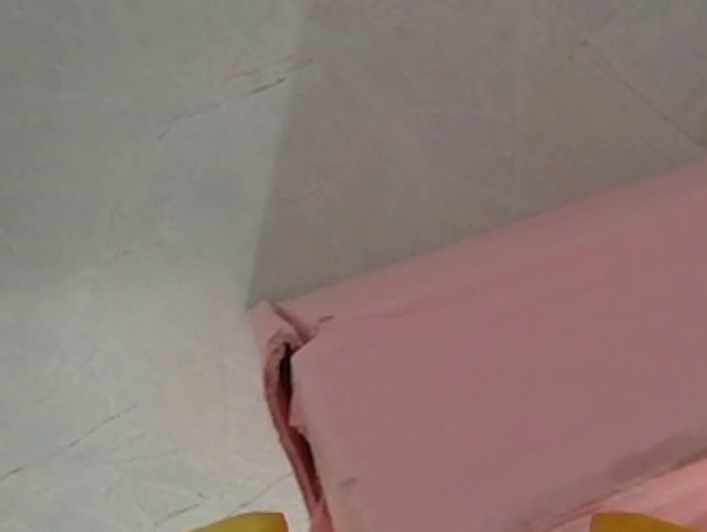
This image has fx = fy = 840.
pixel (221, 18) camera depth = 0.197 meters
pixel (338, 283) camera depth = 0.200 meters
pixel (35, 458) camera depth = 0.191 meters
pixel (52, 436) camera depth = 0.192 meters
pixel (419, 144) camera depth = 0.203 meters
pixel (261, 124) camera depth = 0.198 meters
